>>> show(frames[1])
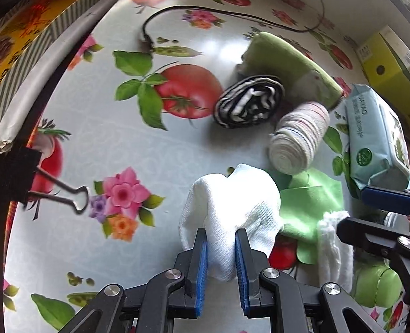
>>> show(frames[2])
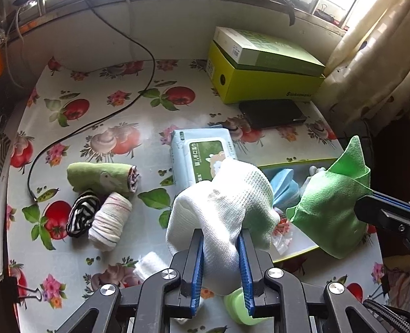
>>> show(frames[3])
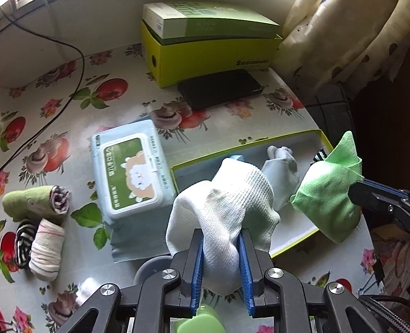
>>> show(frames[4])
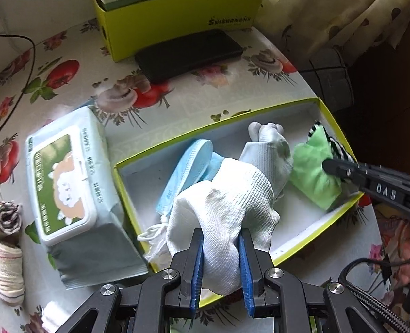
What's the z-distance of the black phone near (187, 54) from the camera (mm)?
~271mm

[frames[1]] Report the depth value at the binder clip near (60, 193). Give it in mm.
~136mm

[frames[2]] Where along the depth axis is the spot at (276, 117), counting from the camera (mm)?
~428mm

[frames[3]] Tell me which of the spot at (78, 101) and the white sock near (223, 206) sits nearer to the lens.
the white sock near (223, 206)

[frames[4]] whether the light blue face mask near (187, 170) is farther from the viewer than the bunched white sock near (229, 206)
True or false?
true

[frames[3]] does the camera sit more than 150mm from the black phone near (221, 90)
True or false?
true

